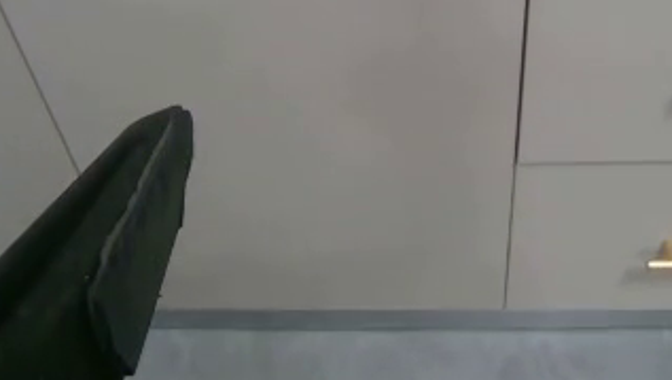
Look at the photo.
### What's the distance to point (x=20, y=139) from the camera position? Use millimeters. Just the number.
592

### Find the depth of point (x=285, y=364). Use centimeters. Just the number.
84.6

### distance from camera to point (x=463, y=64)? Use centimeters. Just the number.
49.9

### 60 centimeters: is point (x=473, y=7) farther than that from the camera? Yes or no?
No.

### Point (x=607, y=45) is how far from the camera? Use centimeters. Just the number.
47.5

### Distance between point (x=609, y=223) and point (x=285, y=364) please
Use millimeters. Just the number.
423

